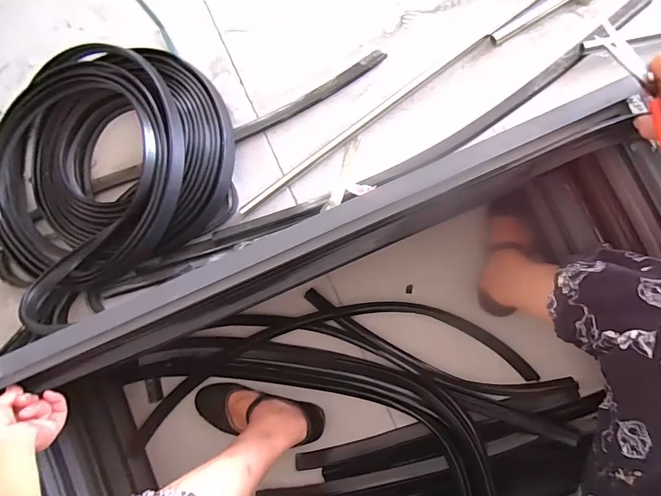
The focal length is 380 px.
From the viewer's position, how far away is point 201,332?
69.8cm

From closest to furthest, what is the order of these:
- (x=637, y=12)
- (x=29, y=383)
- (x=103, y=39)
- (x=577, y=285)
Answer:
1. (x=577, y=285)
2. (x=29, y=383)
3. (x=637, y=12)
4. (x=103, y=39)

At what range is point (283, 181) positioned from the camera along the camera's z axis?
2.584 feet

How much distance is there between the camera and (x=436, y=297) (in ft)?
2.499

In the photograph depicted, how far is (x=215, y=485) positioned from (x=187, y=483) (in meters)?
0.036

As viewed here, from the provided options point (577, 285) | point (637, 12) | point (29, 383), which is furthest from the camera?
point (637, 12)

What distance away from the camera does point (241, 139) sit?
77.8 cm

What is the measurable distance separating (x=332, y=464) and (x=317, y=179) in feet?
1.841

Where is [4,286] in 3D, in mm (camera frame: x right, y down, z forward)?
(-719, 83, 884)

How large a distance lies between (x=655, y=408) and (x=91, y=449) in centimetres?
81.4

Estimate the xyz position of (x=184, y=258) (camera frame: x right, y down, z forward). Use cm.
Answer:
(-29.7, 2.2, 79.8)

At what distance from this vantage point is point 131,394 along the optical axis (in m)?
0.821

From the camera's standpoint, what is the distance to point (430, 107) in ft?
2.449

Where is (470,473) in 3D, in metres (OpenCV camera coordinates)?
(0.241, 0.387, 0.652)

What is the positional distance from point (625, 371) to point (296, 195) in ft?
1.963

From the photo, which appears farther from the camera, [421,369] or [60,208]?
[60,208]

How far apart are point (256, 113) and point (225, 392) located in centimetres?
56.4

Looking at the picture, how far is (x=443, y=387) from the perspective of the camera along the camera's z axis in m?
0.692

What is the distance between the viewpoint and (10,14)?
0.889m

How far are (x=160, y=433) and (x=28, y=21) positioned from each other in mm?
960

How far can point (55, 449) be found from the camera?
62.4 cm

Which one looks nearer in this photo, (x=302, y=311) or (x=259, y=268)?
(x=259, y=268)

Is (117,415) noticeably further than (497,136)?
Yes
